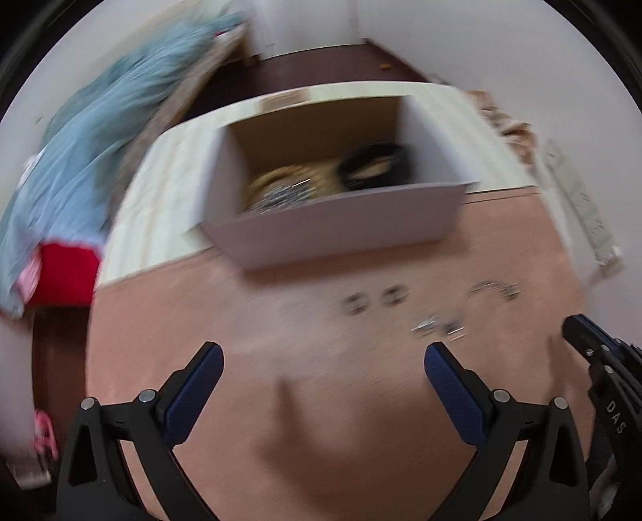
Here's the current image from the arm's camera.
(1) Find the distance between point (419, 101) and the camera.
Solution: 28.1 cm
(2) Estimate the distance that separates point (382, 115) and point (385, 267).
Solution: 14.3 cm
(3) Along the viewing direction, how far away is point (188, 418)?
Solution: 6.8 cm
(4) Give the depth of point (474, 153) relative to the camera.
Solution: 22.9 cm
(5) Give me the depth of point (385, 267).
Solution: 18.7 cm
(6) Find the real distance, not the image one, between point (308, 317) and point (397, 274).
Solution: 7.4 cm
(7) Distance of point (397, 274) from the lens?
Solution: 18.4 cm
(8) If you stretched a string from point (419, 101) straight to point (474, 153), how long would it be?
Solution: 12.8 cm
